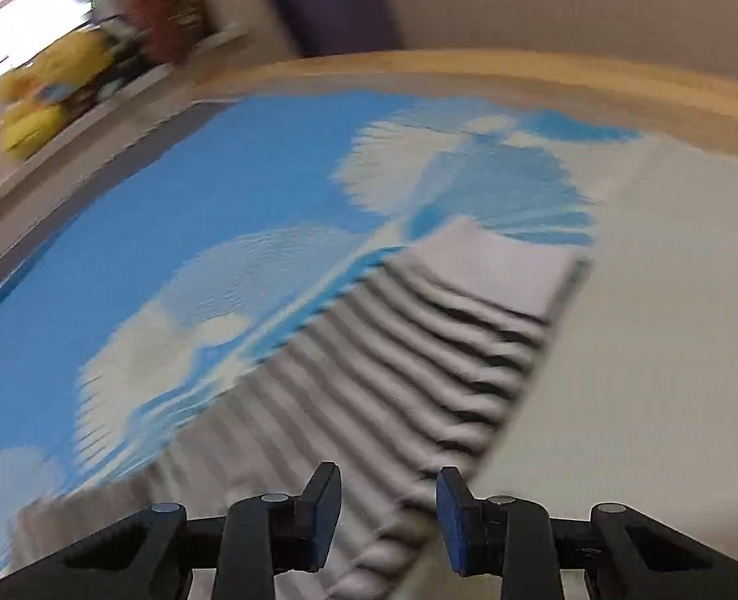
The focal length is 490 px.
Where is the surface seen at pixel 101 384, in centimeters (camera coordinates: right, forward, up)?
(-22.4, 37.2, -6.5)

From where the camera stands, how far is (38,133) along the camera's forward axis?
93.0cm

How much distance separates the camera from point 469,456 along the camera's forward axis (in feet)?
0.678

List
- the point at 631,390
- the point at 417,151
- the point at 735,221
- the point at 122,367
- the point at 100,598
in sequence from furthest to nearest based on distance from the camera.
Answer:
the point at 417,151, the point at 122,367, the point at 735,221, the point at 631,390, the point at 100,598

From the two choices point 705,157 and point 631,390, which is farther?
point 705,157

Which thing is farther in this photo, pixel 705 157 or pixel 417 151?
pixel 417 151

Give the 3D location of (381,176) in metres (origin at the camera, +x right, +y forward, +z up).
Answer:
(0.010, 0.423, 0.107)

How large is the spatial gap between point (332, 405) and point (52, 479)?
0.249 meters

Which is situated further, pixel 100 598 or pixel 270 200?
pixel 270 200

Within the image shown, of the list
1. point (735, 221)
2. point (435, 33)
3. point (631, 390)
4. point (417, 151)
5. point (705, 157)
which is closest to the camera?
point (631, 390)

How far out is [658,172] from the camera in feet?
0.972

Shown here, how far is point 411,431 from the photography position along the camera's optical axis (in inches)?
8.94

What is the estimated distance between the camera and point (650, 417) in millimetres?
187

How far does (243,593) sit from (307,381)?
212 millimetres

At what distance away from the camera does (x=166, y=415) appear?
1.018 feet

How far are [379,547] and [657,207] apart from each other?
0.839ft

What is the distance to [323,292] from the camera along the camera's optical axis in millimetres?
337

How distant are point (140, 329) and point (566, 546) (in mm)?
406

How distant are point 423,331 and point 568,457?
10.4 centimetres

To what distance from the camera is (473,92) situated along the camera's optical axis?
465 mm

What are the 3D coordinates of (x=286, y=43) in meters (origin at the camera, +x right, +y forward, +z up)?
(-0.197, 1.057, 0.608)

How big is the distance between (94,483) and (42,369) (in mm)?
227

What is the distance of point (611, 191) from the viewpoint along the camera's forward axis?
300 mm
